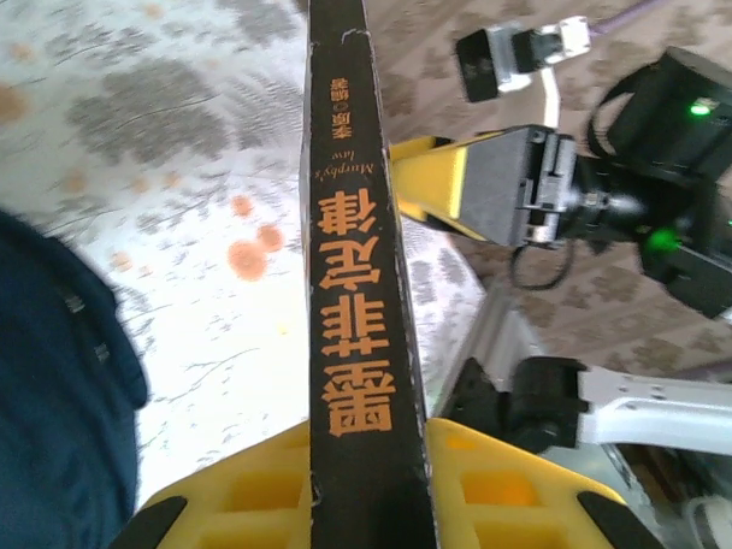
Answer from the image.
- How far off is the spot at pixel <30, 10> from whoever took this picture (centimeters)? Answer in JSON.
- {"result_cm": 35.3}
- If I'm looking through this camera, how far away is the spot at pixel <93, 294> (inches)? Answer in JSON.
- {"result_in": 10.7}
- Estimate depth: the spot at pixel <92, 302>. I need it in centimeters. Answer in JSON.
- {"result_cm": 26.6}
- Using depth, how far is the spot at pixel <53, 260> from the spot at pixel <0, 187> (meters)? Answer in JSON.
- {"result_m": 0.089}
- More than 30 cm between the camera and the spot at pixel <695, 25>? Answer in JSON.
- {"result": true}
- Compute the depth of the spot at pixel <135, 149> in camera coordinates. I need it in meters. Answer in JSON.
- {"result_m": 0.374}
